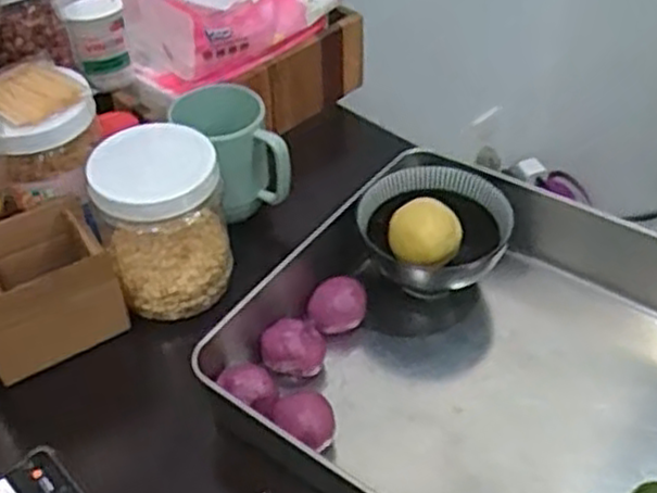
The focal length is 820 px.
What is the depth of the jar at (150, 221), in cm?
61.4
